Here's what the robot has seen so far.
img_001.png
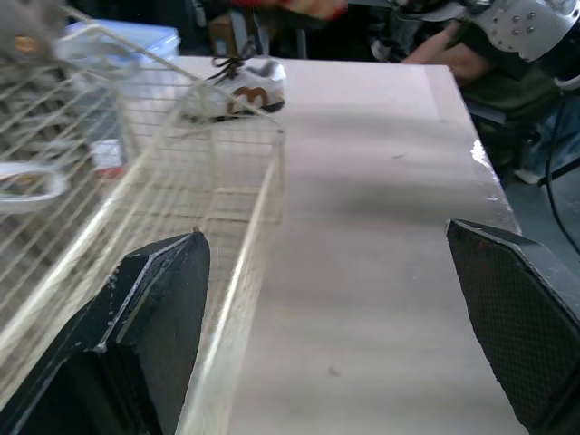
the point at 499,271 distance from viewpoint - 75 mm.
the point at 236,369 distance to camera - 255 mm.
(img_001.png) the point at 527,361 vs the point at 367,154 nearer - The point at 527,361.
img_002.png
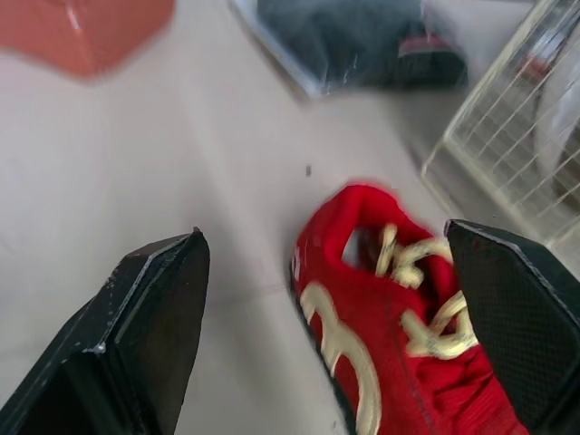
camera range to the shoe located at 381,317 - 142 mm.
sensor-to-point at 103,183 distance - 189 mm.
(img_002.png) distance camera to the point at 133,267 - 70 mm.
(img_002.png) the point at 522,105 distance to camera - 208 mm.
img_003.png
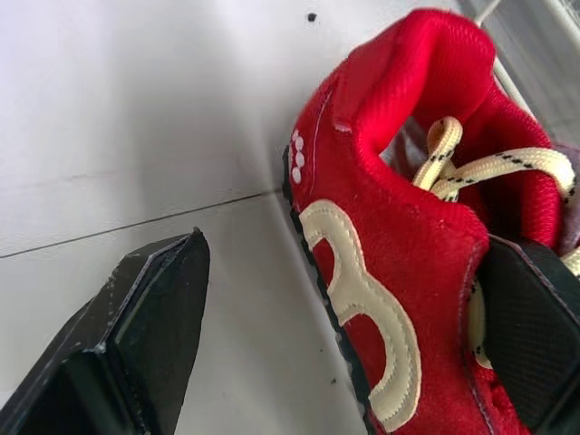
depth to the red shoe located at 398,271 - 81 mm.
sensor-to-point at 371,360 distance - 94 mm.
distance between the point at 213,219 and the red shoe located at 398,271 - 67 mm.
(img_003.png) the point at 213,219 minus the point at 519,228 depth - 37 mm.
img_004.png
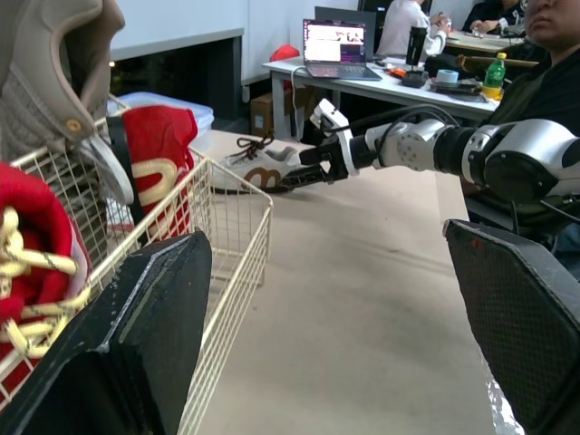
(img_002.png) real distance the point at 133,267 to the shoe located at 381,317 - 103 mm.
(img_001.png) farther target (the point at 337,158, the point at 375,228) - The point at 337,158.
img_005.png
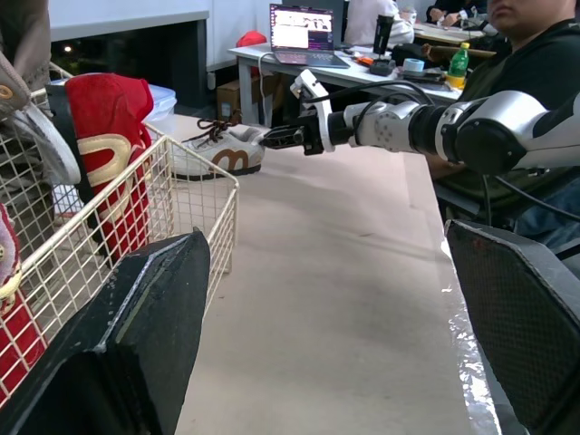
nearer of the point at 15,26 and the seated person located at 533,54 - The point at 15,26.
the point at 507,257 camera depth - 73 mm.
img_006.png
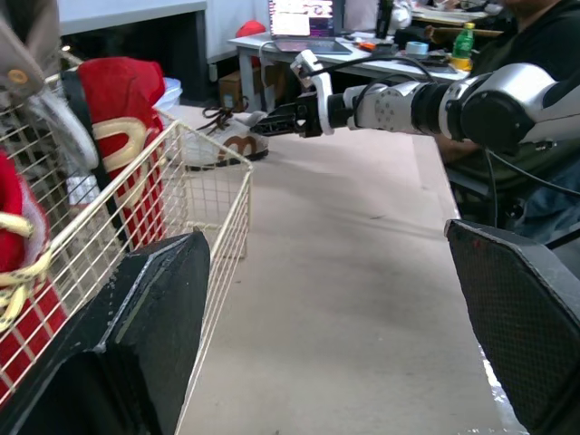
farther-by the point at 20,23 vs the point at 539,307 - 188 mm.
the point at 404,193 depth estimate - 510 mm.
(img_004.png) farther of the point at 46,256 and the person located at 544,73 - The person located at 544,73.
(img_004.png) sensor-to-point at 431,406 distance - 290 mm.
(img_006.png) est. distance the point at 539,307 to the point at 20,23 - 341 mm.
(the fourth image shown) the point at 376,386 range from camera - 304 mm.
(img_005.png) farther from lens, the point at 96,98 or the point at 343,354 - The point at 343,354.
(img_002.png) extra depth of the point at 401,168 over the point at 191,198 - 54 mm.
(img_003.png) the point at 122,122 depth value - 127 mm.
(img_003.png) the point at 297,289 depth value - 119 mm.
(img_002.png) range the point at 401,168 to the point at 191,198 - 145 mm.
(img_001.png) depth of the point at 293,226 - 361 mm.
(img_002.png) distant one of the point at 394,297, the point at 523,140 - The point at 523,140.
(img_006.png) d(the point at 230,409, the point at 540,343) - 234 mm.
